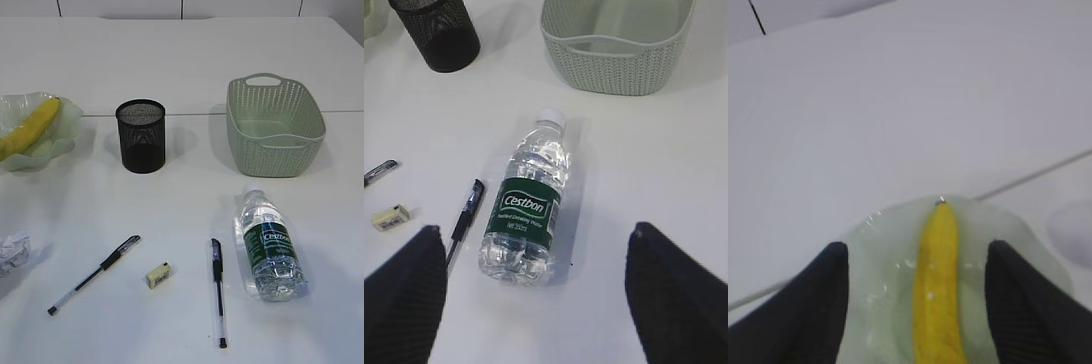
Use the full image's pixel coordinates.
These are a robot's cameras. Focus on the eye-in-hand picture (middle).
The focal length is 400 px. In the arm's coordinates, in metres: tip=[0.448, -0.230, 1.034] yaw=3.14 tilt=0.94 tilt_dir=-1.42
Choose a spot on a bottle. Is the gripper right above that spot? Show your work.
Bottle: pixel (524, 206)
Where the gripper would land: (592, 321)
Offset right in the image ≈ -0.048 m
Offset up in the image ≈ 0.088 m
Image right, in the arm's axes = (cos(yaw), sin(yaw)) = (cos(3.14), sin(3.14)) = (-1.000, 0.002)
Image up, in the arm's axes = (-sin(yaw), cos(yaw)) = (-0.002, -1.000)
Move = offset right · image right + offset up · image up = -0.048 · (-1.000, 0.002) + 0.088 · (-0.002, -1.000) = (0.048, -0.088) m
New position = tip + move = (0.448, -0.230) + (0.048, -0.088) = (0.496, -0.318) m
Distance to move = √(0.048² + (-0.088)²) = 0.100 m
Lined up (within 0.02 m)? 0.100 ≥ 0.02, so no
